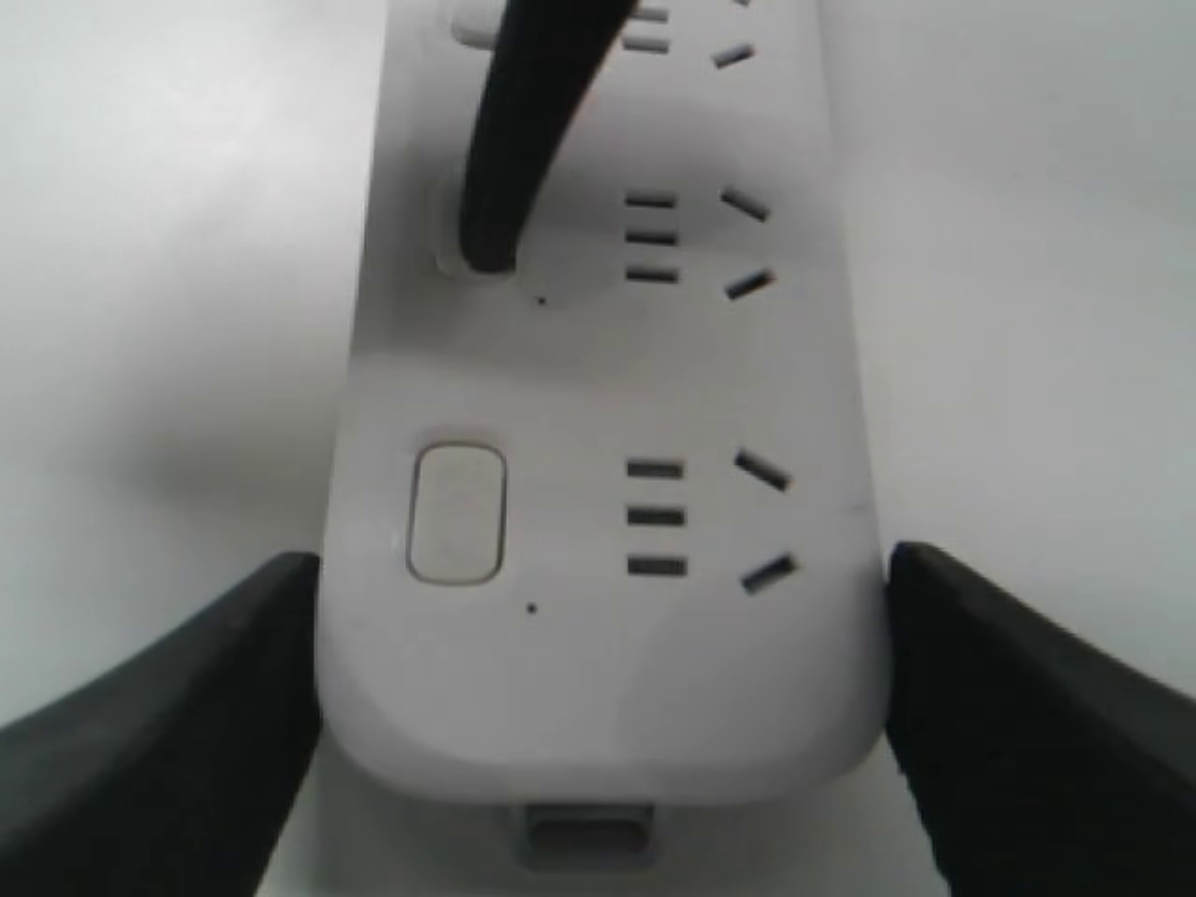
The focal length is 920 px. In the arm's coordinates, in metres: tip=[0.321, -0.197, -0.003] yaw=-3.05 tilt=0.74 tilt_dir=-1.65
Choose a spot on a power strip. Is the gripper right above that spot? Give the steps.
Power strip: pixel (600, 593)
Where the gripper would land: (607, 652)
Error right in the image ≈ -0.003 m
Error up in the image ≈ 0.004 m
Image right, in the arm's axes = (cos(yaw), sin(yaw)) = (cos(-3.05), sin(-3.05)) = (-0.996, -0.091)
Image up, in the arm's axes = (-sin(yaw), cos(yaw)) = (0.091, -0.996)
Move = error right · image right + error up · image up = -0.003 · (-0.996, -0.091) + 0.004 · (0.091, -0.996) = (0.003, -0.004) m
Target = tip + move = (0.321, -0.197) + (0.003, -0.004) = (0.324, -0.201) m
Distance to move = √(0.003² + (-0.004)²) = 0.005 m
Lined up (within 0.02 m)? 0.005 < 0.02, so yes
